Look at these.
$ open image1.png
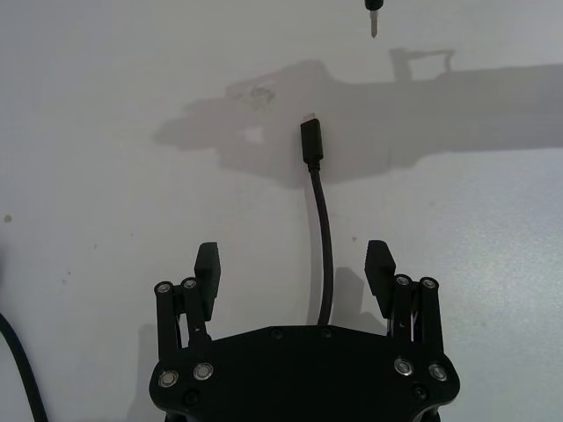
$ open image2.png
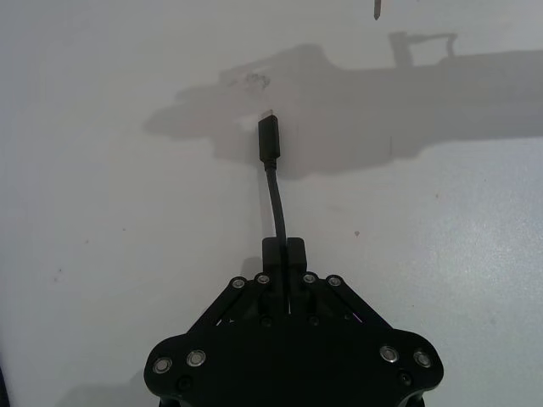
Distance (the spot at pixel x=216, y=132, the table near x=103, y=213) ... 3.4 inches
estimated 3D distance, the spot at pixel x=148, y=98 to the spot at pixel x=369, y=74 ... 6.0 inches
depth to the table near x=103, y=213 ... 7.9 inches
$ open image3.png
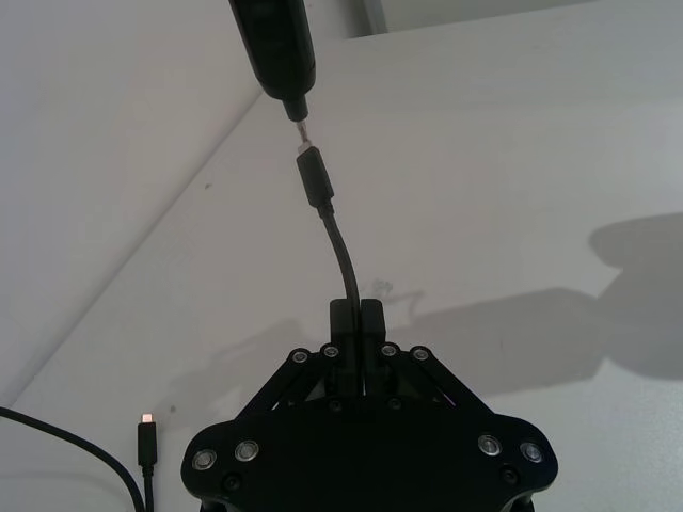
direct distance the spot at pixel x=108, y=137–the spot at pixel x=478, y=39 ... 19.0 inches
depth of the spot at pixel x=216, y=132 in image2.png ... 8.5 inches
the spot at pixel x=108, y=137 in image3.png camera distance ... 18.0 inches
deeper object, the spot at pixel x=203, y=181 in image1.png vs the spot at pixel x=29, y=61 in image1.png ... The spot at pixel x=29, y=61 in image1.png
